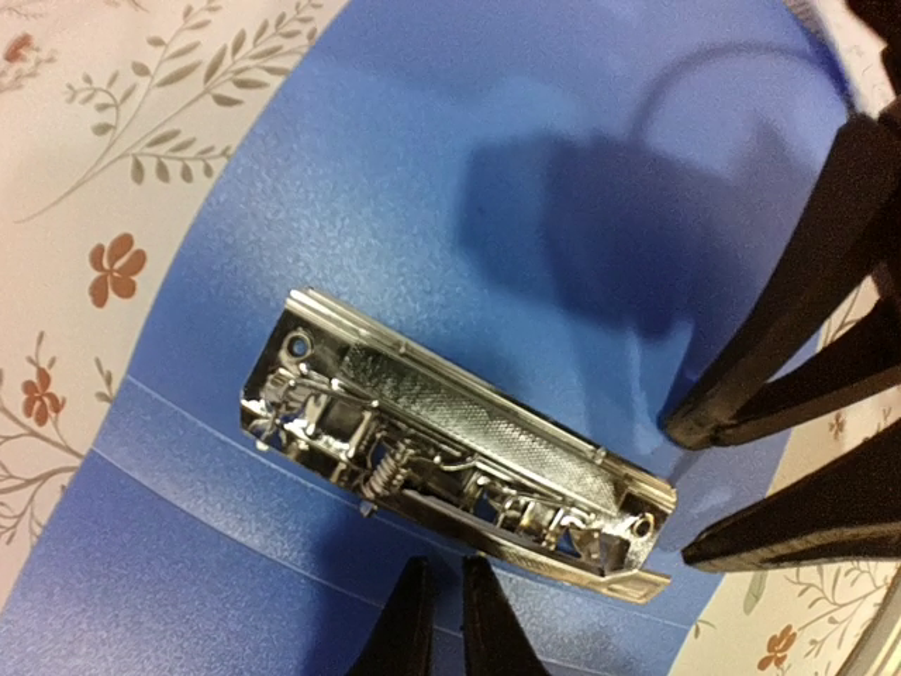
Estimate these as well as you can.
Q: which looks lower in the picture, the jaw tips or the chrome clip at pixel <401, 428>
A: The jaw tips.
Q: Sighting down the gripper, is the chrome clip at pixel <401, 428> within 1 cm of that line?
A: No.
